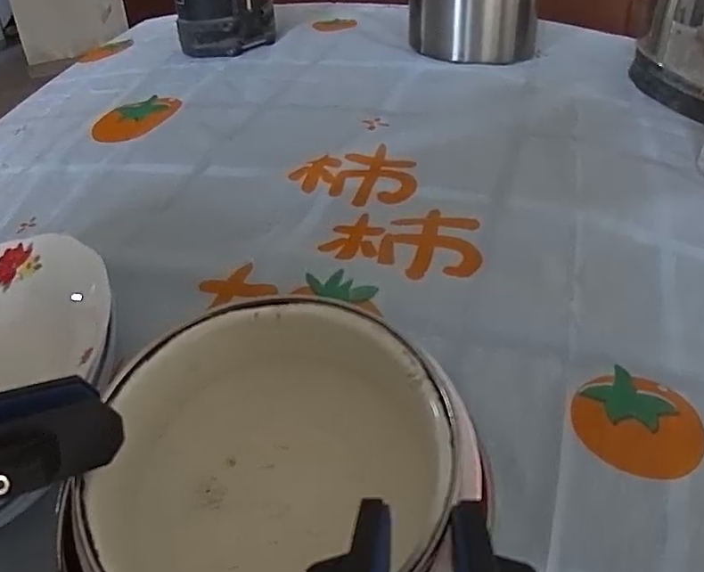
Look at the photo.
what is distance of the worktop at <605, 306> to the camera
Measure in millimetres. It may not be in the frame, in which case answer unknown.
254

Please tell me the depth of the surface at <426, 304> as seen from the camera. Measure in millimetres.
262

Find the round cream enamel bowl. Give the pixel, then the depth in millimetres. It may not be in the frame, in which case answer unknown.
<264, 461>, 152mm

